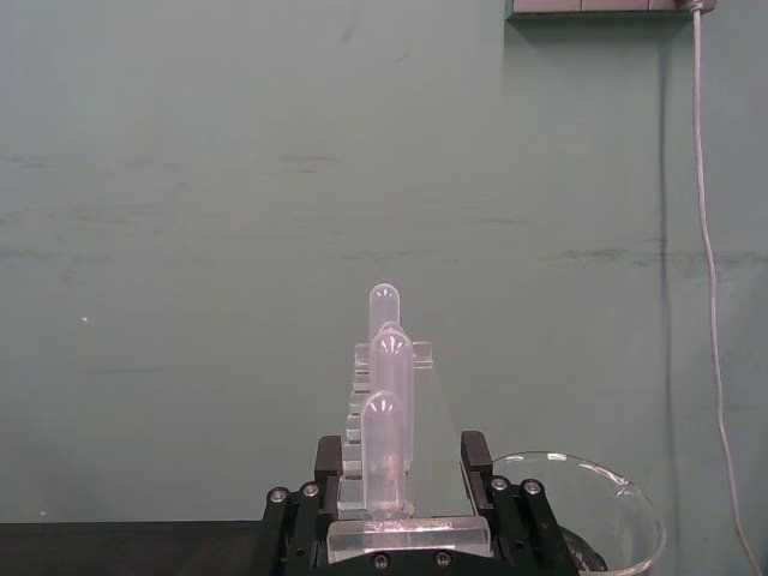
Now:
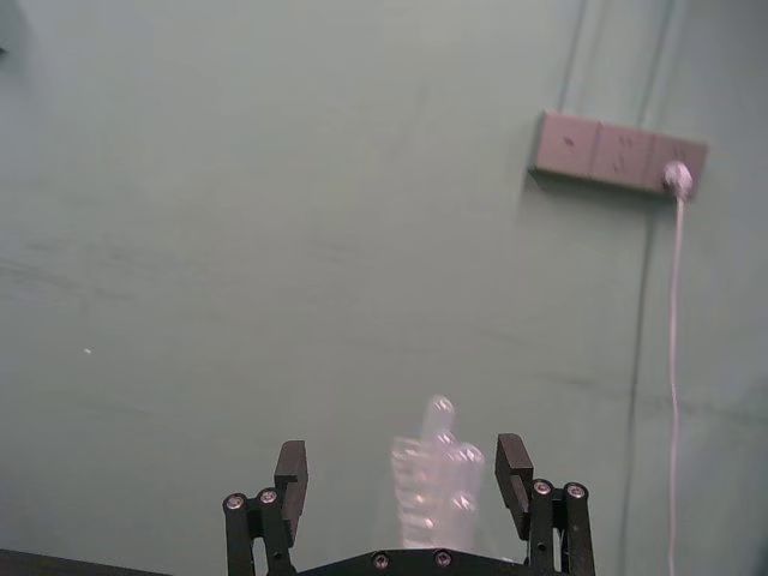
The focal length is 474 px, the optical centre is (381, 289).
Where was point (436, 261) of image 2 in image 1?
[419, 150]
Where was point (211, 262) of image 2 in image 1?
[179, 202]
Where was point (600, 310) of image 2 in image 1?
[615, 168]
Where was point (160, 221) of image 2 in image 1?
[113, 169]
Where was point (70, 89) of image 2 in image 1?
out of view
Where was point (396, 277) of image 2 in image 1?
[379, 178]
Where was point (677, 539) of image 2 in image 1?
[727, 397]
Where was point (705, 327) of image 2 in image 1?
[740, 164]
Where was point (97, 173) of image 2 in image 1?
[32, 129]
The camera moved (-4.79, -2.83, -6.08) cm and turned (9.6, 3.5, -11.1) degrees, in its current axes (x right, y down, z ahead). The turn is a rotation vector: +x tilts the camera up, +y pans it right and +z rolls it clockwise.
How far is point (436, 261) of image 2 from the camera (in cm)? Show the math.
Match in image 1: (419, 150)
Lens distortion: small
With the camera's turn undone = (419, 150) rotated by (-9.6, -3.5, 11.1) degrees = (407, 240)
Parallax in x = 407 - 436 = -29 px
Pixels from centre = 407 - 381 = 26 px
Depth = (focal length * move right - pixels from centre * move ahead) / parallax = (474 * (-4.79) - 26 * (-6.08)) / (-29) = (-2270.46 - (-158.08)) / (-29) = -2112.38 / (-29) = 72.8 cm
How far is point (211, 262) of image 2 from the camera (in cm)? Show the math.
Match in image 1: (179, 202)
Lens distortion: small
With the camera's turn undone = (179, 202) rotated by (-9.6, -3.5, 11.1) degrees = (162, 241)
Parallax in x = 162 - 211 = -49 px
Pixels from centre = 162 - 381 = -219 px
Depth = (focal length * move right - pixels from centre * move ahead) / parallax = (474 * (-4.79) - (-219) * (-6.08)) / (-49) = (-2270.46 - 1331.52) / (-49) = -3601.98 / (-49) = 73.5 cm
